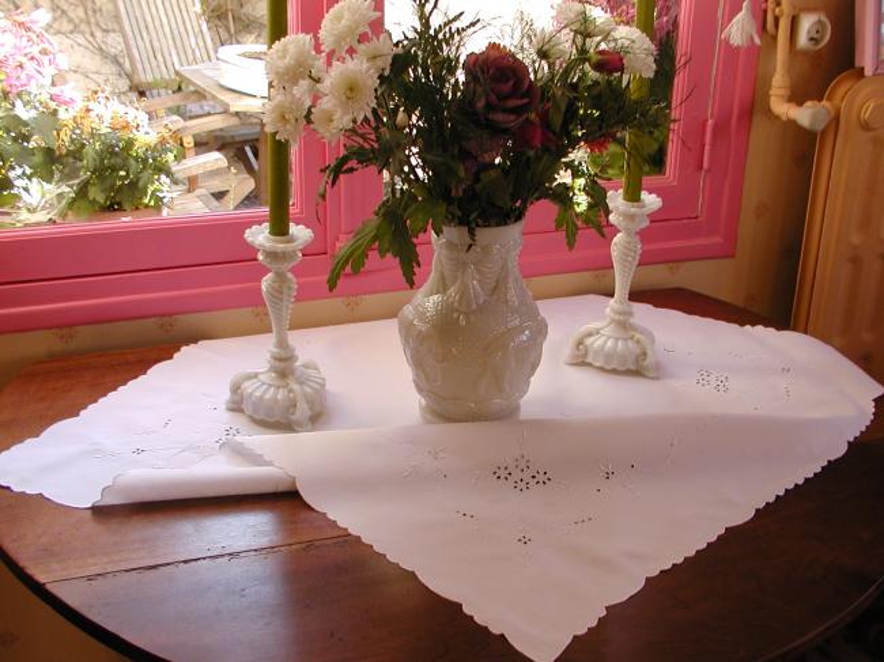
<question>depth from camera for the dark red rose near (499, 87)
Report lengths in metres. Format: JSON</question>
<answer>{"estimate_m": 1.52}</answer>
<question>Depth to the white ceramic object near (282, 373), please. Report lengths in metres. Format: JSON</question>
<answer>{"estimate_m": 1.84}</answer>
<question>distance camera the white milk glass vase
Report lengths in metres. Format: JSON</question>
<answer>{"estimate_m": 1.71}</answer>
